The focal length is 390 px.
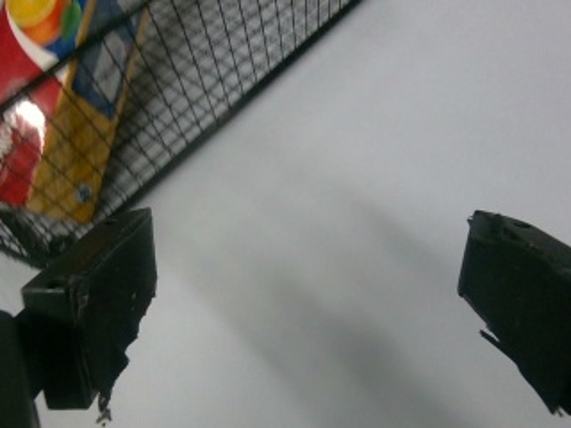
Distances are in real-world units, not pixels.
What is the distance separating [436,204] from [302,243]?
79 mm

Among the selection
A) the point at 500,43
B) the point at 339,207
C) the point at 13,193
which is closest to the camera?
the point at 13,193

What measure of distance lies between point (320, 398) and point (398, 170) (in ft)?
0.443

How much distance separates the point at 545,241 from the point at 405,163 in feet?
0.540

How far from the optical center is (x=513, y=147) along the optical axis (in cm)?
23.7

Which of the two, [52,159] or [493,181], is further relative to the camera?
[493,181]

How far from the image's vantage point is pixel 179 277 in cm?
21.5

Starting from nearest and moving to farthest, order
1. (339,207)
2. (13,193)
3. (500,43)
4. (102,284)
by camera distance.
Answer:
(102,284)
(13,193)
(339,207)
(500,43)

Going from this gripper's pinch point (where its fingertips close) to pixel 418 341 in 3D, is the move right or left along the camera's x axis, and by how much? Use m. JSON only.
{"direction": "right", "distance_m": 0.061}

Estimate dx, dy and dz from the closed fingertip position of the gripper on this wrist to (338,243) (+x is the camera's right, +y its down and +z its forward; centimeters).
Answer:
(2.5, 1.0, 10.5)

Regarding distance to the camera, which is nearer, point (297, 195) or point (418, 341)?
point (418, 341)

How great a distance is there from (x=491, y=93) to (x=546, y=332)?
22.7 cm

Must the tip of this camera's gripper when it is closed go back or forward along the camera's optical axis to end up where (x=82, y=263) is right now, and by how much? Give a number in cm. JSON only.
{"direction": "back", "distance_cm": 4.4}

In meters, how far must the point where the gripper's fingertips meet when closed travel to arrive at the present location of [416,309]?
0.114

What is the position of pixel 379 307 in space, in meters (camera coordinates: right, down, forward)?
(0.048, 0.048, 0.200)

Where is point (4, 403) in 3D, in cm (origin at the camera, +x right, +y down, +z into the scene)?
(-3.4, 2.3, 4.5)

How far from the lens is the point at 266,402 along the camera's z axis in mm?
184

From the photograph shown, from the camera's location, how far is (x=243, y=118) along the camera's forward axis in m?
0.263

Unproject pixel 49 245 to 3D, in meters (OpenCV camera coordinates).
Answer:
(-0.142, 0.019, 0.226)

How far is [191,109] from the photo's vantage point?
0.267m

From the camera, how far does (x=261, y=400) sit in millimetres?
185

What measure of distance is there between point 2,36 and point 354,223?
0.697ft

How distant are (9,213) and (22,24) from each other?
11.6cm

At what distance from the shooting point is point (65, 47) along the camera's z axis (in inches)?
7.42

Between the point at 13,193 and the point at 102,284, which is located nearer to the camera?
the point at 102,284

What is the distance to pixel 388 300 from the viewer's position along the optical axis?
0.662 ft

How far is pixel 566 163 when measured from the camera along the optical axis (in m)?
0.229
